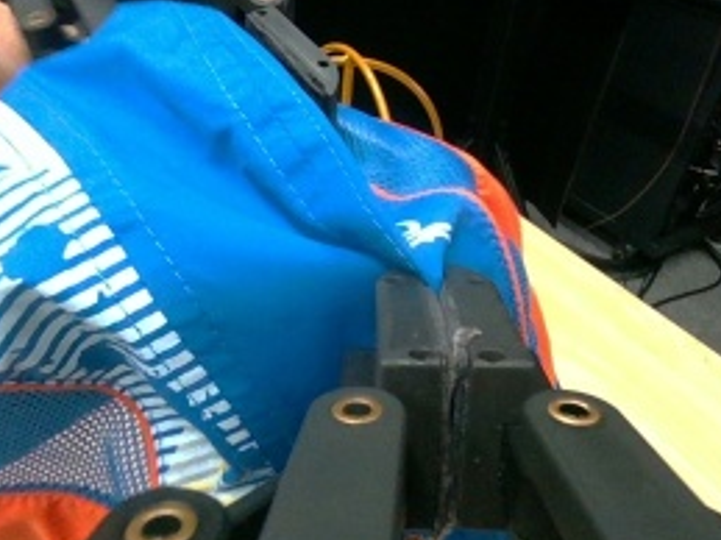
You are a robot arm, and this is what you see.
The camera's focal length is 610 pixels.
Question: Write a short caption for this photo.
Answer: Robot gripper pinching blue fabric

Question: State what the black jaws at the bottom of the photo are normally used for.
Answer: They are used to grip and hold objects.

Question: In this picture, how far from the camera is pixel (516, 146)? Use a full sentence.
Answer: The image puts pixel (516, 146) at a depth of 174.1 cm.

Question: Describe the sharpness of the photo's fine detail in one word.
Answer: Soft

